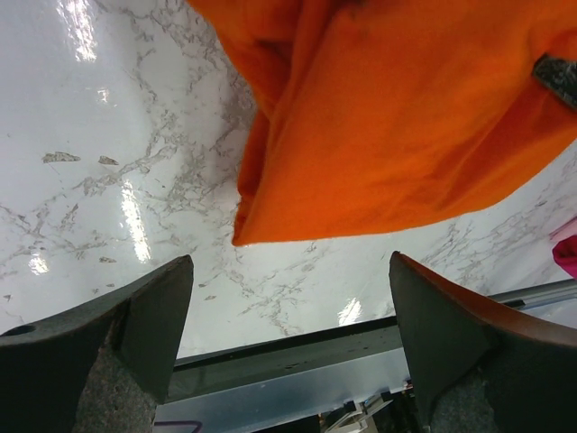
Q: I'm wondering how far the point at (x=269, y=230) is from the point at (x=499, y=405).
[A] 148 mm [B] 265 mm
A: [A]
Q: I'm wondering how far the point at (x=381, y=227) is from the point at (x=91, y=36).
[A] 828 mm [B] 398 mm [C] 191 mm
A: [C]
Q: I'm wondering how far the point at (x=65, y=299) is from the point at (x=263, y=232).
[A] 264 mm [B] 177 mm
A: [B]
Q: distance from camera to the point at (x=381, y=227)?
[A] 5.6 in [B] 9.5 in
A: [B]
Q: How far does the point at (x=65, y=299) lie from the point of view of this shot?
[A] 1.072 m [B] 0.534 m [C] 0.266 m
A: [C]
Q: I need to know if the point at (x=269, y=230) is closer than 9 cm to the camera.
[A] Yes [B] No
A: [B]
